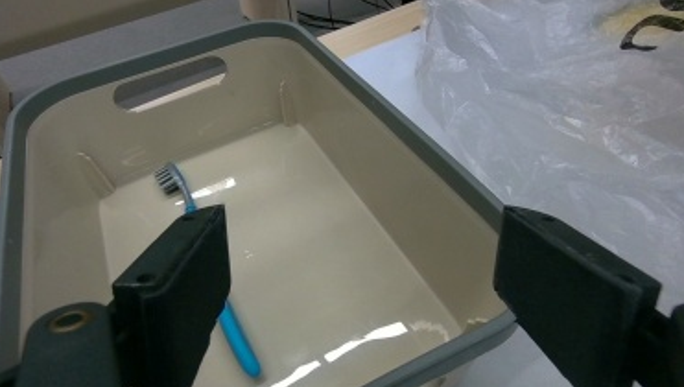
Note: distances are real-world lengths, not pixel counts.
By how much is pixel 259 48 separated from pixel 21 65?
2.207m

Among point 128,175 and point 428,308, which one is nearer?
point 428,308

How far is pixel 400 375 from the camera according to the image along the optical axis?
12.0 centimetres

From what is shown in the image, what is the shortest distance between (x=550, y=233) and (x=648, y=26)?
23.2 centimetres

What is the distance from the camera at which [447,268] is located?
21.0cm

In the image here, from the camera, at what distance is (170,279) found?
0.068m

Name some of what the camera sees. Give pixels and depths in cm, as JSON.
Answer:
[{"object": "bin", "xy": [58, 102], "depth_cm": 25.9}, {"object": "blue toothbrush", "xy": [238, 338], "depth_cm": 20.9}]

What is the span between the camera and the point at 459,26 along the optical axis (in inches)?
12.28

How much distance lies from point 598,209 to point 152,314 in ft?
0.930

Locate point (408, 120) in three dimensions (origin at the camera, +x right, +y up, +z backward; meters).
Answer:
(0.033, 0.037, -0.205)

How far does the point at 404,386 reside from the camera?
123 mm

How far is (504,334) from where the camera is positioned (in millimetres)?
133

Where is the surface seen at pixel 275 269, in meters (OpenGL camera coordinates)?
(-0.042, -0.048, -0.249)

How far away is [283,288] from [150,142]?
6.41 inches

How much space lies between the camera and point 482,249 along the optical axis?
0.583ft

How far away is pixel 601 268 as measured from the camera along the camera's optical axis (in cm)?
7.0

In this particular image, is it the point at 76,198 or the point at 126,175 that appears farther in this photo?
the point at 126,175

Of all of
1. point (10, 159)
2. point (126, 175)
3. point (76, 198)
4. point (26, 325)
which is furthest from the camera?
point (126, 175)
